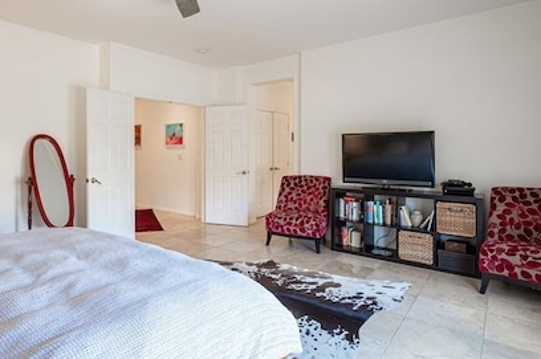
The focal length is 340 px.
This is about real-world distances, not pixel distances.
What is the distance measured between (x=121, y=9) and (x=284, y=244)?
134 inches

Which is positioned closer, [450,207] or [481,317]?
[481,317]

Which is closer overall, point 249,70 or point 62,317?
point 62,317

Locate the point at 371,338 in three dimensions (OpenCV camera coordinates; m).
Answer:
(0.62, 1.02, 2.40)

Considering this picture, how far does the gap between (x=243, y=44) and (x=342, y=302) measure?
323cm

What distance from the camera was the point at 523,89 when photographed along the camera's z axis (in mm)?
3645

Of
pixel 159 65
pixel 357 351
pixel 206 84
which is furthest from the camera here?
pixel 206 84

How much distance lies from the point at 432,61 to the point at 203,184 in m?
3.75

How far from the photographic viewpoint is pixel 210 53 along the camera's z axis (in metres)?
4.65

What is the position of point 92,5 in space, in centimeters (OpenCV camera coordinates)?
(-173, -168, 290)

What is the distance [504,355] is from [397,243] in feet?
5.70

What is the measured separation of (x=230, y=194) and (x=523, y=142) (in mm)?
3727

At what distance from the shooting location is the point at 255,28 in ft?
12.3

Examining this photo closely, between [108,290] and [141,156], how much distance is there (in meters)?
6.29

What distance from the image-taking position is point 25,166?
3479 millimetres

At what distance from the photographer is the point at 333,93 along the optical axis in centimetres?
464

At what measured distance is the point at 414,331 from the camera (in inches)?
99.5

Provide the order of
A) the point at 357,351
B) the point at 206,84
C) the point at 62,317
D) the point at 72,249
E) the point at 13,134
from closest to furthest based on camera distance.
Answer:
the point at 62,317 < the point at 72,249 < the point at 357,351 < the point at 13,134 < the point at 206,84

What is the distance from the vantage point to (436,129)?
13.4ft

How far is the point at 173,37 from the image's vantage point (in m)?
3.90

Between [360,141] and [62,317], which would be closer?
[62,317]

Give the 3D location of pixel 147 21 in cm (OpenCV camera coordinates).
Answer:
(-134, -172, 336)

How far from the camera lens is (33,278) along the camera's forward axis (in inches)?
54.8
